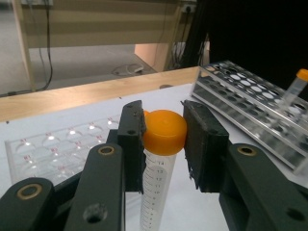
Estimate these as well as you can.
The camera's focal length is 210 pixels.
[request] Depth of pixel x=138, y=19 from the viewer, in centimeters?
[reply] I'd say 155.0 cm.
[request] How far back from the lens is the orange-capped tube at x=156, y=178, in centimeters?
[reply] Around 12.1 cm.
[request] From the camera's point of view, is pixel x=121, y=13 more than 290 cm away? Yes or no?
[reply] no
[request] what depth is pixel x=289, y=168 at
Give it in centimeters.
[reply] Estimated at 35.0 cm.
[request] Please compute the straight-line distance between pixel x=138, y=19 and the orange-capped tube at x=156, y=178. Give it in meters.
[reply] Somewhere around 1.618 m.
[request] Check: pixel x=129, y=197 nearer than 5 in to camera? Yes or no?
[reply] no
